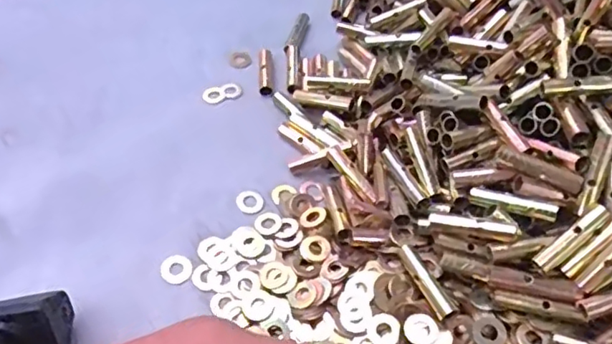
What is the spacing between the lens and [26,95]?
37.9cm

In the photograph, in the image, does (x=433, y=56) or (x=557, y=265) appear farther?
(x=433, y=56)

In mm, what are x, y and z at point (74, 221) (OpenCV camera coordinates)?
(-135, 29, 332)

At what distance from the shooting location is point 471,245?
0.298 metres

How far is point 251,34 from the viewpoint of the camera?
0.448 meters

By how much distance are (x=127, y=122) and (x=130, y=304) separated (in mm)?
135

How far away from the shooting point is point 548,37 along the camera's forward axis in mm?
334

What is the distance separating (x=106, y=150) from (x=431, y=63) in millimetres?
229

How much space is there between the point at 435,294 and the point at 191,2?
30.0cm

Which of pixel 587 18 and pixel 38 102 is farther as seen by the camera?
pixel 38 102

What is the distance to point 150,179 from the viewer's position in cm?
35.5

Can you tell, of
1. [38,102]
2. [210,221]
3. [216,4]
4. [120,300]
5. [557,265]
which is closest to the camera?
[557,265]

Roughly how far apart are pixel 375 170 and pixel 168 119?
0.485 ft

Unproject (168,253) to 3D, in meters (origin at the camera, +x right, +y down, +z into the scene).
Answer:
(-0.079, 0.046, 0.325)

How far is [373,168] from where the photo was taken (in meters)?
0.346

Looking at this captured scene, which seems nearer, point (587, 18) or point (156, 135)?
point (587, 18)

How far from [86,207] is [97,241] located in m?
0.025

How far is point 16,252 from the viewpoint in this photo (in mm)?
320

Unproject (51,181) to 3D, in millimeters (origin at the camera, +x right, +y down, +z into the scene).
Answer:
(-154, 6, 344)

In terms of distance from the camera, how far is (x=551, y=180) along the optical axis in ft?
0.962

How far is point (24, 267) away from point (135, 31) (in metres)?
0.200

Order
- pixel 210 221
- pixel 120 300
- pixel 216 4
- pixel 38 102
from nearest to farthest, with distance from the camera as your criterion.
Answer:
pixel 120 300 → pixel 210 221 → pixel 38 102 → pixel 216 4

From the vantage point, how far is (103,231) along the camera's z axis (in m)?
0.330
